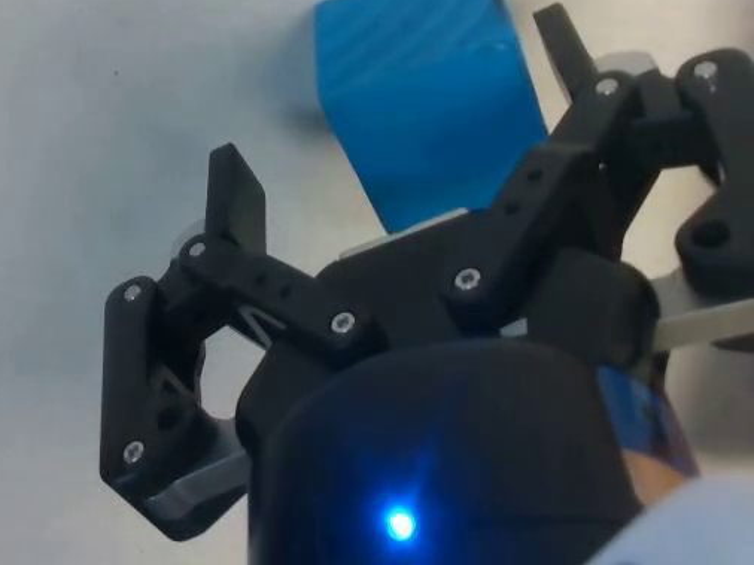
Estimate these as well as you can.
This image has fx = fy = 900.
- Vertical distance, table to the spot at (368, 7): 2 cm
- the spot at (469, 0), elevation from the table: 4 cm
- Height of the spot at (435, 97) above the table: 6 cm
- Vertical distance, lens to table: 23 cm
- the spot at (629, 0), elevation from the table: 0 cm
